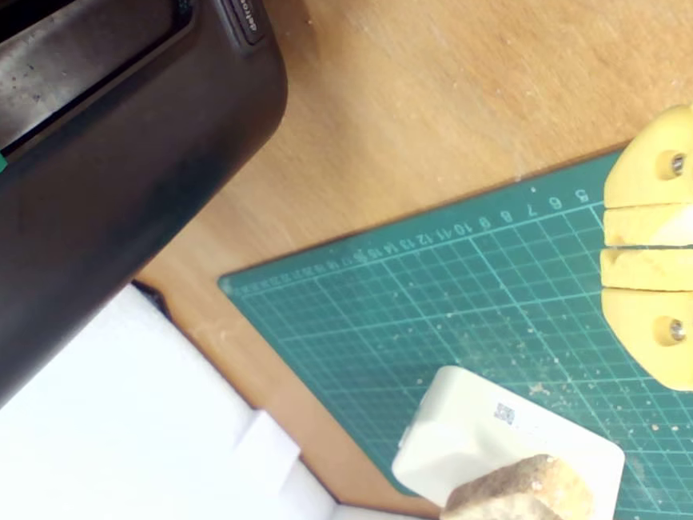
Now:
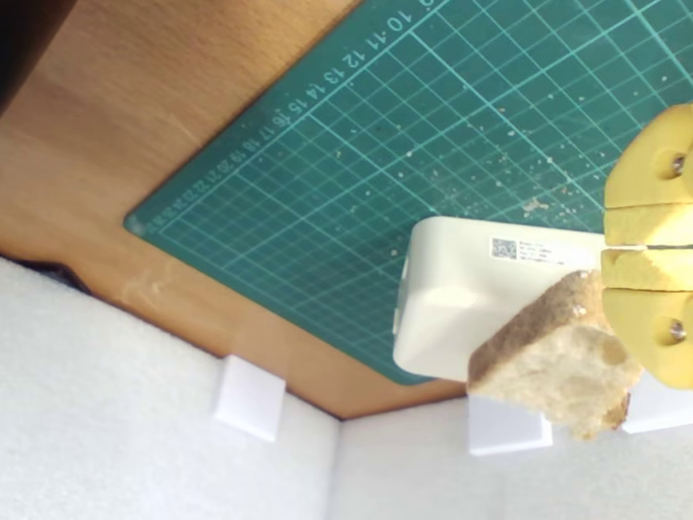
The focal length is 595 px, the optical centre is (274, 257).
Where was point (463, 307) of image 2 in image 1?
[458, 447]
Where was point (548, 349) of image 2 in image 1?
[509, 507]
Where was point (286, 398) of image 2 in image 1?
[296, 463]
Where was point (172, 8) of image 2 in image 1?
[307, 163]
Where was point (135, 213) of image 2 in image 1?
[229, 277]
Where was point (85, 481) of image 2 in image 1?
[115, 470]
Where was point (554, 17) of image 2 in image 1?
[576, 267]
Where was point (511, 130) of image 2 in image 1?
[531, 328]
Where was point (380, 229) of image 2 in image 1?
[413, 359]
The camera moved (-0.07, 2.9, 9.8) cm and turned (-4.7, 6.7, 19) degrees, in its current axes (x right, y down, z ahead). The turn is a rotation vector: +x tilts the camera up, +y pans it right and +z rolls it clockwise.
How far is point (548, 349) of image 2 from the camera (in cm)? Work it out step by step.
Same point in image 1: (509, 507)
Lens distortion: small
Corrected for the turn = (509, 507) rotated by (4.7, -6.7, -19) degrees = (483, 371)
Shift in x = 483 - 548 = -65 px
Pixels from centre = 483 - 274 = 209 px
Depth = (focal length * move right - pixels from centre * move ahead) / shift = (595 * (-0.07) - 209 * 9.8) / (-65) = (-41.65 - 2048.2) / (-65) = -2089.85 / (-65) = 32.2 cm
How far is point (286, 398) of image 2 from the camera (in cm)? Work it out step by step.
Same point in image 1: (296, 463)
Lens distortion: small
Corrected for the turn = (296, 463) rotated by (4.7, -6.7, -19) degrees = (284, 403)
Shift in y = 403 - 398 = 5 px, too small to triangulate
Depth by eye: about 65.0 cm
